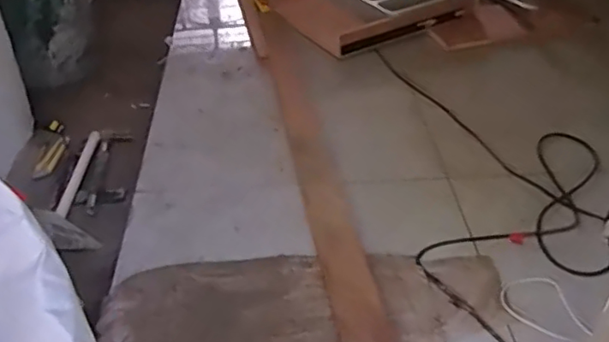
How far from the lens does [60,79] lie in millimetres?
1457

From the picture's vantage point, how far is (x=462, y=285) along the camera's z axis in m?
0.90

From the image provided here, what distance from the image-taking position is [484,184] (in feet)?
3.60

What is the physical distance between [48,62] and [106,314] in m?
0.82

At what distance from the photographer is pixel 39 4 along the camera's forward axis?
4.401 ft

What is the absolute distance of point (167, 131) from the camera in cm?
122.5

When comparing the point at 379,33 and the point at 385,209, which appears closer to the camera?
the point at 385,209

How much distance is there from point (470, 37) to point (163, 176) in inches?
34.95

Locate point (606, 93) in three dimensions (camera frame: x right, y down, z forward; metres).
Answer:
(0.664, -0.170, 1.325)

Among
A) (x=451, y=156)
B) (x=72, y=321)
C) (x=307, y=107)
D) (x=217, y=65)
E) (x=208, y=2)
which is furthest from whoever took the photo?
(x=208, y=2)

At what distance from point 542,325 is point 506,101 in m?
0.64

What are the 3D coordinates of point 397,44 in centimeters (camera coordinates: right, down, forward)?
(23.5, -32.1, 150.8)

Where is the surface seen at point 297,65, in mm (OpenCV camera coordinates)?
(-18, -265, 1470)

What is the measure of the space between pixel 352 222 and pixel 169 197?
346 mm

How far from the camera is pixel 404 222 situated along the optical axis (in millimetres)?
1012

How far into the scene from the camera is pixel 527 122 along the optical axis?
50.47 inches

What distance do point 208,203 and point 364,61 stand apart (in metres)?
0.62

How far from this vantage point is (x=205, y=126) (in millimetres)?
1261

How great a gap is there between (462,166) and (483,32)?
57.8cm

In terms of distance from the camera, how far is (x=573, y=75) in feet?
4.53

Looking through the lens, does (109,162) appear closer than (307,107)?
Yes

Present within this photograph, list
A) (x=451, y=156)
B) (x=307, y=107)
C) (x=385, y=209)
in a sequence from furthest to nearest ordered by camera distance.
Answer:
(x=307, y=107) > (x=451, y=156) > (x=385, y=209)
